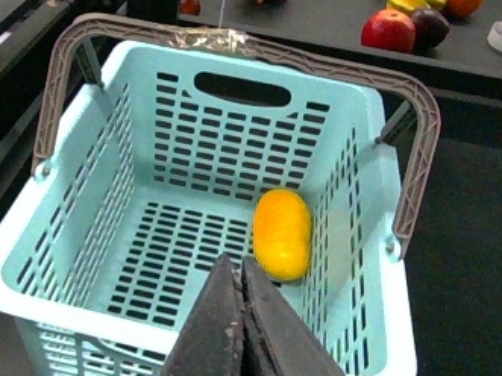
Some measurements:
How far is the basket seen at (141, 288) from the handle seen at (417, 153)? Answer in centimeters. Leave out the unit.
32.5
Could you tell me whether the mango would fit into a gap 10 cm wide? (yes/no)
Yes.
Which is at less depth: the handle or the basket?
handle
How much distance separates the camera from the mango? Answer in centimeters. Leave out the unit.
64.7
